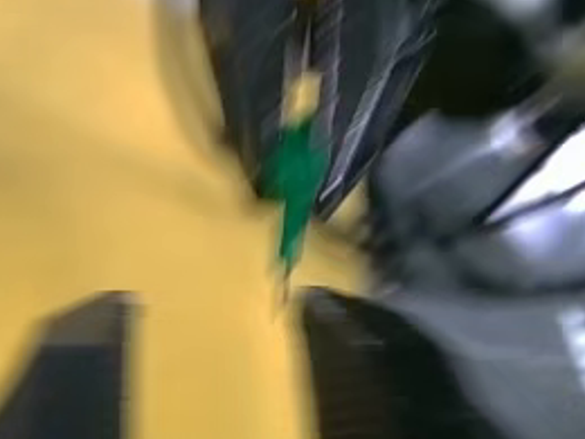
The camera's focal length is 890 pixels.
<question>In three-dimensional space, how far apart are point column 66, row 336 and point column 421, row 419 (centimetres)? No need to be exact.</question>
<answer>Straight line: 3 centimetres.</answer>
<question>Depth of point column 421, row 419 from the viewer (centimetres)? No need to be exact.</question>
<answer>Point column 421, row 419 sits about 7 centimetres away.</answer>
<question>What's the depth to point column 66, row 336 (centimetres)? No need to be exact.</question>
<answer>That's 8 centimetres.</answer>
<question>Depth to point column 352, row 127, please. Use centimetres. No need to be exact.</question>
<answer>Close to 13 centimetres.</answer>
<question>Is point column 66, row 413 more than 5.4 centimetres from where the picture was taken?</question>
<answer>Yes</answer>
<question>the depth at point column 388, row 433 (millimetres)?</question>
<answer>I'd estimate 73 millimetres.</answer>
